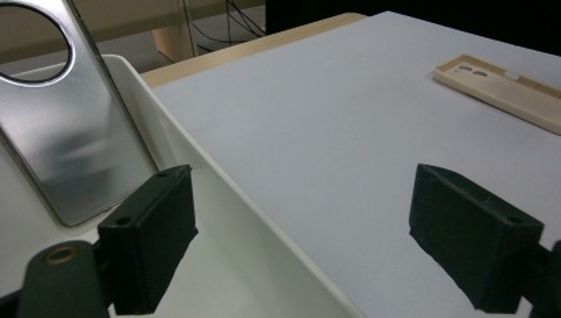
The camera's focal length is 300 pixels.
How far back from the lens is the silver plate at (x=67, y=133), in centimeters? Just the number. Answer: 21.4
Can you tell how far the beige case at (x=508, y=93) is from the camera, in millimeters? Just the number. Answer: 374
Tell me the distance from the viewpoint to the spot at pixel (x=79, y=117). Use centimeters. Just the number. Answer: 21.9
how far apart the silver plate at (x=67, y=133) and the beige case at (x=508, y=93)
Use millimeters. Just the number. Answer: 480
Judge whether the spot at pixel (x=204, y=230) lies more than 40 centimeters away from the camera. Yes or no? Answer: No.
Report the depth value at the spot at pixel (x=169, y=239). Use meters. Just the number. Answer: 0.080
